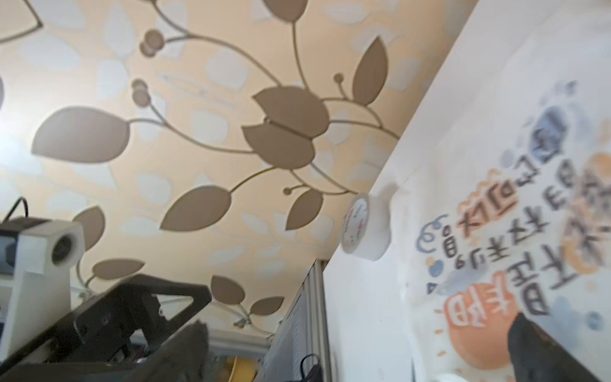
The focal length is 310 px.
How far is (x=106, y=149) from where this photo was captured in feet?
1.86

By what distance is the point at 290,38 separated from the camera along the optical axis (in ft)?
1.59

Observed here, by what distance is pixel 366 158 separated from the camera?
59.8cm

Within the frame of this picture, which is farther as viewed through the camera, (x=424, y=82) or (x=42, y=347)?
(x=424, y=82)

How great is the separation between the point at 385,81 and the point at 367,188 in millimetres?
206

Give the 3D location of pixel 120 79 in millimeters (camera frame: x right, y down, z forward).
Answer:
(-276, -162, 512)

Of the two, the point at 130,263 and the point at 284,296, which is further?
the point at 284,296

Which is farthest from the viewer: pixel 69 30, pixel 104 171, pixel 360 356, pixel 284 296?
pixel 284 296

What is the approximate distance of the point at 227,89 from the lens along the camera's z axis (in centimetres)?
52.5

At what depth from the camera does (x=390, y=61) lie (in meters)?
0.50

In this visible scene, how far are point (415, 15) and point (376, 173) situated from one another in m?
0.28

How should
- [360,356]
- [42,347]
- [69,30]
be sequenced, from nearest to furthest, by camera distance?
[42,347] → [360,356] → [69,30]

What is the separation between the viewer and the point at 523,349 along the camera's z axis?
8.9cm

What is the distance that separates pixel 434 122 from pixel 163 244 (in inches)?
22.24

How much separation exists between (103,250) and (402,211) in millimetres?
594

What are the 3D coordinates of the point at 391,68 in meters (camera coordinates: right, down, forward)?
(0.151, -0.198, 0.509)

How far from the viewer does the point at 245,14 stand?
46.7 centimetres

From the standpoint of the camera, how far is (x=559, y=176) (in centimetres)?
18.0

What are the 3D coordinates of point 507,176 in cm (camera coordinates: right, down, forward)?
(16.2, -1.1, 22.6)

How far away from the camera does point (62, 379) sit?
22.8 cm

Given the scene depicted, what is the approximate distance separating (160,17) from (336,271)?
0.47 m

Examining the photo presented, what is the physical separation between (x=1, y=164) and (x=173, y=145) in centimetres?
25.3

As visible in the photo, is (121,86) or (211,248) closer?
(121,86)
